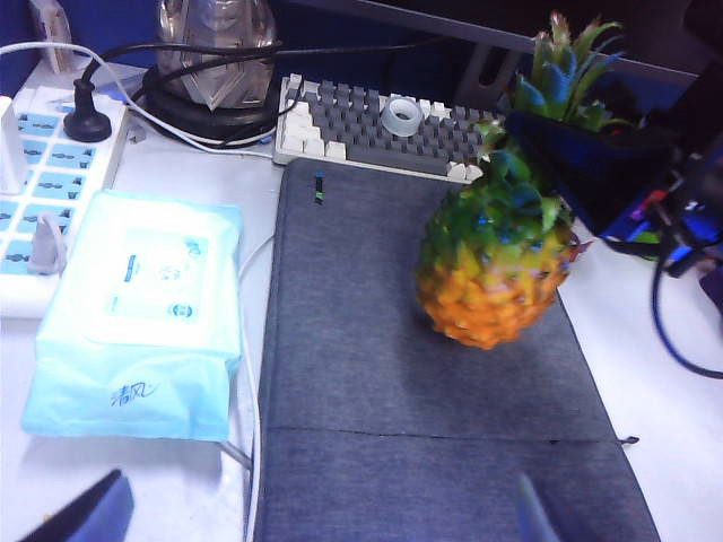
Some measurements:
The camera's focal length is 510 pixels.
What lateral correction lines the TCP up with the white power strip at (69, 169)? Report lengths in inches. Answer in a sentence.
The lateral offset of the white power strip at (69, 169) from the gripper fingertips is 9.8 in to the left.
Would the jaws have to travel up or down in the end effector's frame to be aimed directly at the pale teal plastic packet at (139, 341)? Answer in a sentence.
To aim directly at the pale teal plastic packet at (139, 341), the end effector must shift, in its own frame, down.
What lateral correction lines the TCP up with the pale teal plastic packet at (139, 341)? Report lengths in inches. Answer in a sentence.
The lateral offset of the pale teal plastic packet at (139, 341) from the gripper fingertips is 5.4 in to the left.
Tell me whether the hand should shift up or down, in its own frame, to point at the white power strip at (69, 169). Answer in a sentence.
In the gripper's own frame, the vertical direction toward the white power strip at (69, 169) is down.
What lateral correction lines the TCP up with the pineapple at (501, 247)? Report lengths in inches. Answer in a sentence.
The lateral offset of the pineapple at (501, 247) from the gripper fingertips is 3.5 in to the right.
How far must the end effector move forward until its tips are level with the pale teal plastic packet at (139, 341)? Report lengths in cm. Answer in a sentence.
The forward distance from the fingertips along the gripper's axis to the pale teal plastic packet at (139, 341) is 19.4 cm.
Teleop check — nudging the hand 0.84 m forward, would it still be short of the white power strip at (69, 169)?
Nope.
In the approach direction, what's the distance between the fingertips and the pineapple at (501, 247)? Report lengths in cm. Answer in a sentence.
For the fingertips to be even with the pineapple at (501, 247), the arm must advance 23.0 cm.
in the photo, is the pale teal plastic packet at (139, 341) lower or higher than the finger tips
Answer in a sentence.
In the photo, the pale teal plastic packet at (139, 341) appears higher than the finger tips.
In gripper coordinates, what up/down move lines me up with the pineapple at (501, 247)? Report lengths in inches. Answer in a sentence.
In gripper coordinates, the vertical correction needed to align with the pineapple at (501, 247) is 2.6 in down.
